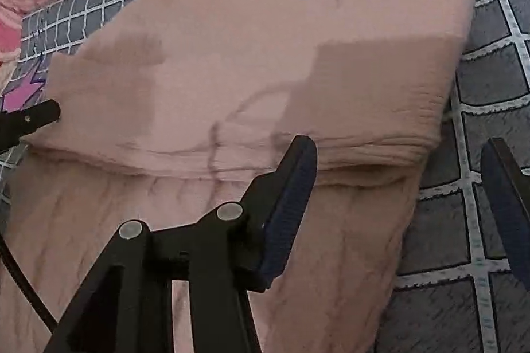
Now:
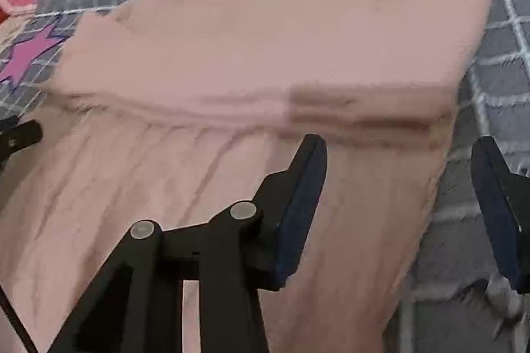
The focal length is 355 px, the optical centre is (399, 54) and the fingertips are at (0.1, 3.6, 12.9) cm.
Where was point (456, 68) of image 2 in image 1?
[437, 67]
